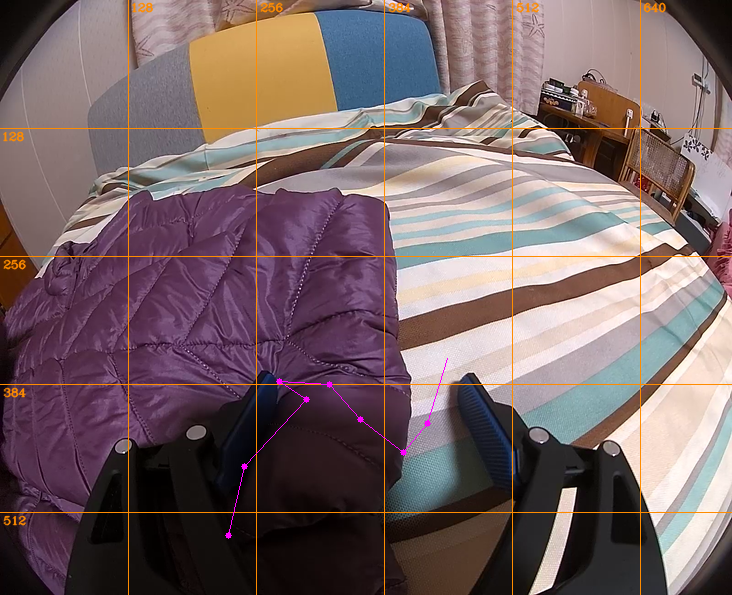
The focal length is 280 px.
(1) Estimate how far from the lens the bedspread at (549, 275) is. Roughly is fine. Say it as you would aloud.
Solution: fifteen centimetres
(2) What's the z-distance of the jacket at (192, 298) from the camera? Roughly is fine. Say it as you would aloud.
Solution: thirteen centimetres
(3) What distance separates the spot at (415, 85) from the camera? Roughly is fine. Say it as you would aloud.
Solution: sixty-nine centimetres
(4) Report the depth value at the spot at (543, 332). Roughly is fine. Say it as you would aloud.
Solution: thirteen centimetres
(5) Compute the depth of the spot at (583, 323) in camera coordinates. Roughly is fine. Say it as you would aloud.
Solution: thirteen centimetres
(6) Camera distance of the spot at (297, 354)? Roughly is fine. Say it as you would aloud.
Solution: twelve centimetres
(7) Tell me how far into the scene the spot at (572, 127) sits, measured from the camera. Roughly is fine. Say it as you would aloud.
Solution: eighty-nine centimetres
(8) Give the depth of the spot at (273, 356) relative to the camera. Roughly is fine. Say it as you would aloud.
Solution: twelve centimetres
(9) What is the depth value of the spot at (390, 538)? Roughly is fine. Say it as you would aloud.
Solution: seven centimetres
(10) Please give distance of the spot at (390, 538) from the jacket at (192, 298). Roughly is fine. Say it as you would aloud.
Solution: fourteen centimetres
